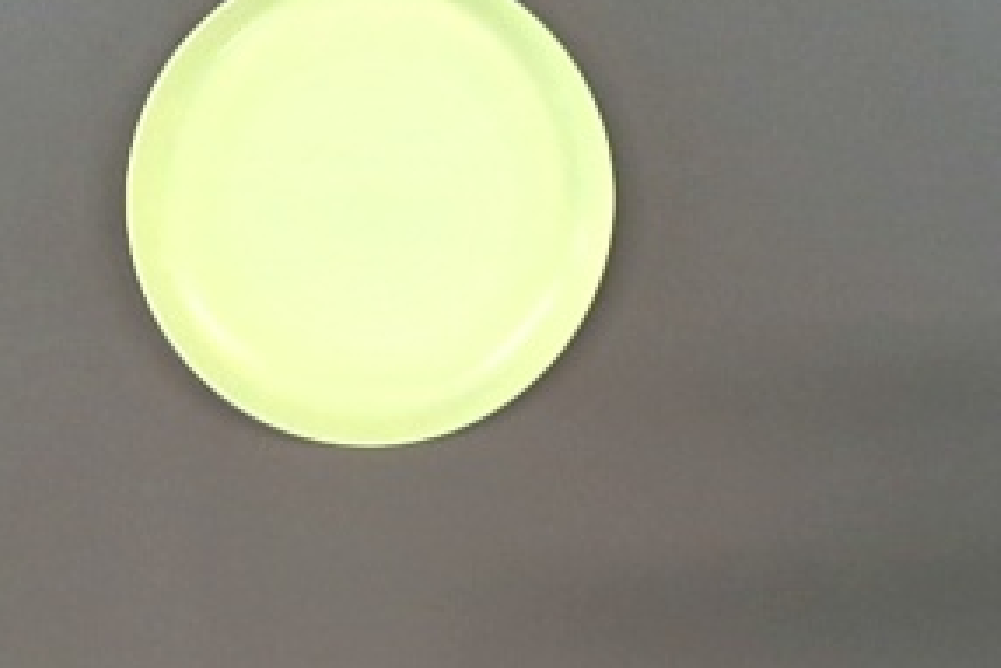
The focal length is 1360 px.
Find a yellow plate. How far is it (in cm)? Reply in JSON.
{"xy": [372, 190], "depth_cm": 52.1}
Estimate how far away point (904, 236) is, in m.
0.52
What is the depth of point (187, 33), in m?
0.51
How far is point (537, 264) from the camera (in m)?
0.53
